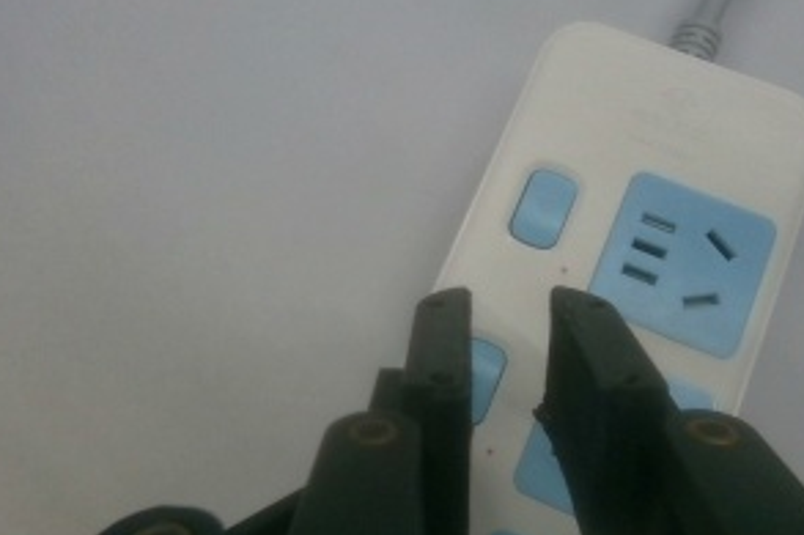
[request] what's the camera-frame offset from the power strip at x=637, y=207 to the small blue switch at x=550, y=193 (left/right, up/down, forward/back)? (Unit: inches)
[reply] 0.8 in to the left / 0.1 in up / 0.1 in forward.
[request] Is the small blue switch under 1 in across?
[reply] Yes.
